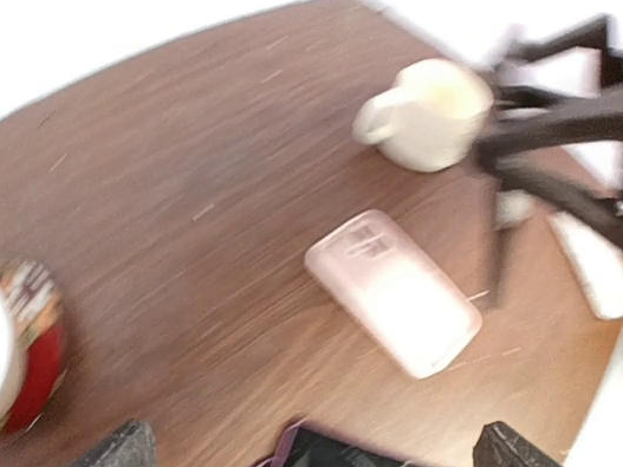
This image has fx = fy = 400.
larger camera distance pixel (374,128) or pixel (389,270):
Pixel (374,128)
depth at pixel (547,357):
0.33 metres
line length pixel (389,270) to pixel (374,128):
0.16 metres
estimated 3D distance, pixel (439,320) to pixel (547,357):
0.13 metres
